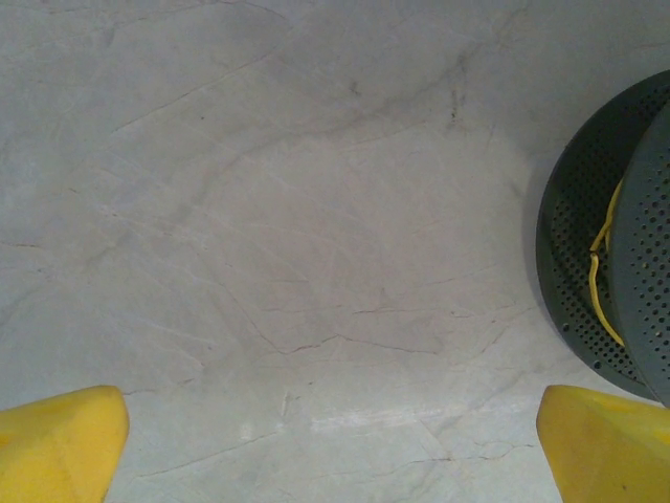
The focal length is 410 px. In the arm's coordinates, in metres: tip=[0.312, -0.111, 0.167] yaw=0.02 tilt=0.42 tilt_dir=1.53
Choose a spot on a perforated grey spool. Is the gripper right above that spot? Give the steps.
Perforated grey spool: at (587, 173)
Going straight down, the gripper lands at: (324, 303)
Offset right in the image ≈ 0.150 m
Offset up in the image ≈ 0.073 m
Image right, in the arm's axes = (cos(yaw), sin(yaw)) = (cos(0.02), sin(0.02)) = (1.000, 0.020)
Image up, in the arm's axes = (-sin(yaw), cos(yaw)) = (-0.020, 1.000)
Move = offset right × image right + offset up × image up = 0.150 × (1.000, 0.020) + 0.073 × (-0.020, 1.000) = (0.149, 0.076) m
Goal = tip + move = (0.312, -0.111) + (0.149, 0.076) = (0.461, -0.035) m
Distance to move = √(0.149² + 0.076²) = 0.167 m
Lined up (within 0.02 m)? 0.167 ≥ 0.02, so no
